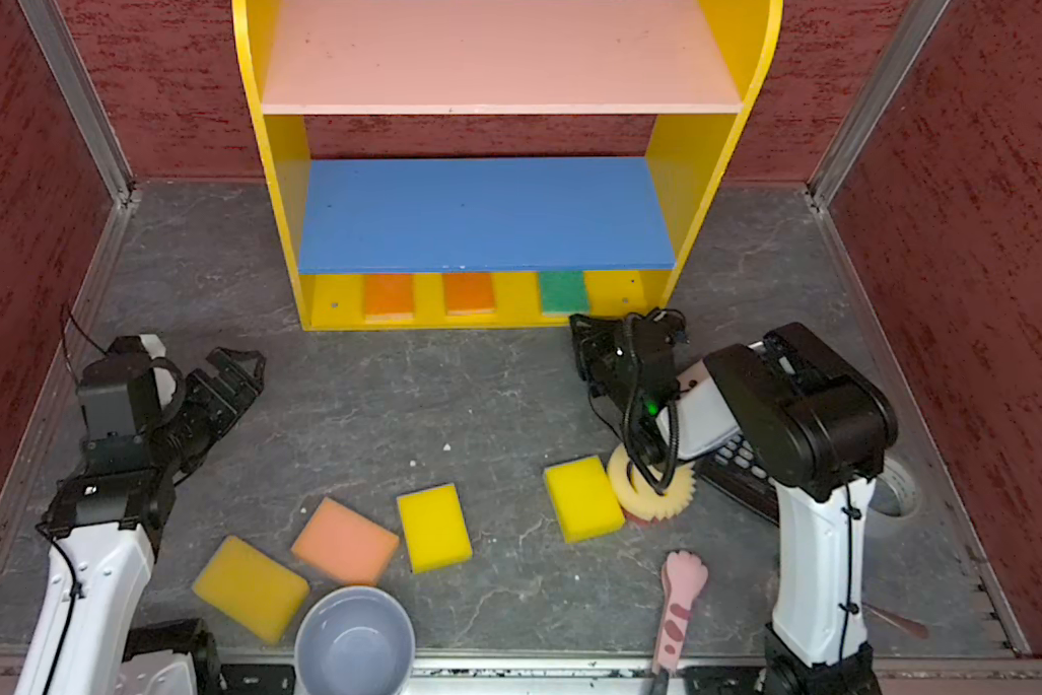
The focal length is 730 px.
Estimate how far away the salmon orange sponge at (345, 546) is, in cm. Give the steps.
Physical span ≈ 11.0 cm
Edge pixels: (303, 522), (387, 570)
Span in the image = sqrt((387 - 303)^2 + (570 - 522)^2) = 97 px
Distance from the camera = focal length * physical span / span in the image = 730 * 11.0 / 97 = 82.8 cm
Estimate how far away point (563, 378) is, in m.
1.008
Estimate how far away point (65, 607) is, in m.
0.495
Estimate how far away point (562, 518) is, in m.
0.867
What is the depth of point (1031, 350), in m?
0.838
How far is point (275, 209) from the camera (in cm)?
85.5
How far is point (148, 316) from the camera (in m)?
1.061
